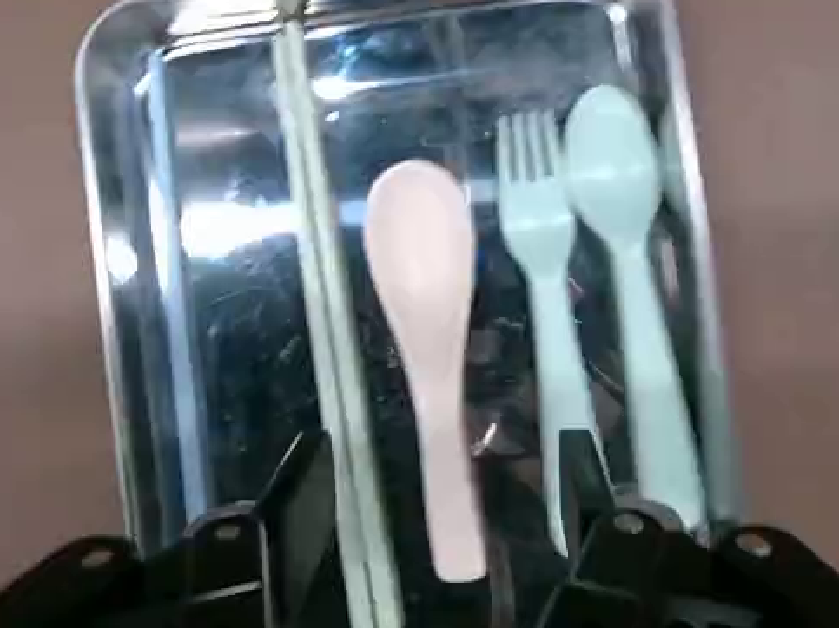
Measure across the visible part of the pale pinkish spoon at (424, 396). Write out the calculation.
Physical size ≈ 13.9 cm
Edge pixels: (416, 160), (429, 541)
Size in pixels = √((429 − 416)² + (541 − 160)²) = 381 px
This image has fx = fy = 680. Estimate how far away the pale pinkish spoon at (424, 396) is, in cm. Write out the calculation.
Distance = focal length × physical size / size in pixels = 680 × 13.9 / 381 = 24.8 cm
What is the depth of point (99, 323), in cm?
25.1
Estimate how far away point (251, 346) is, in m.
0.249
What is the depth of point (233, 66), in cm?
25.3
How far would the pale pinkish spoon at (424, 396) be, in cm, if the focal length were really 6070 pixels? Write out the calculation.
Distance = focal length × physical size / size in pixels = 6070 × 13.9 / 381 = 221.5 cm
